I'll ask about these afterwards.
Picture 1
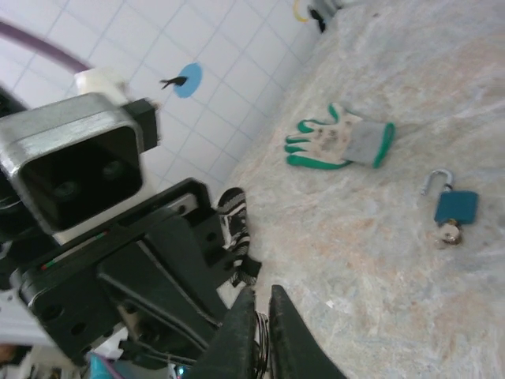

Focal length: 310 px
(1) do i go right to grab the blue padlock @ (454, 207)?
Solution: Yep
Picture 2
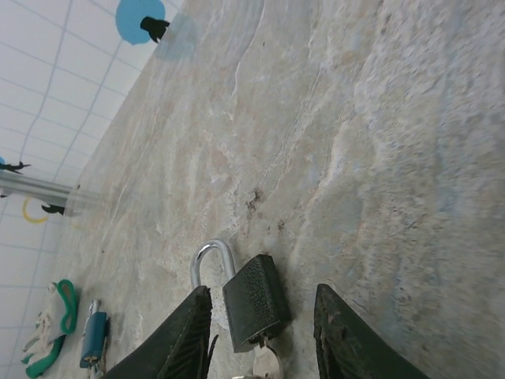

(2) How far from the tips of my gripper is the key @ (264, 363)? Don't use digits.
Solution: Four centimetres
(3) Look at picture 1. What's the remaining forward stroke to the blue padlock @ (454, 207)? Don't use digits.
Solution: Twenty-two centimetres
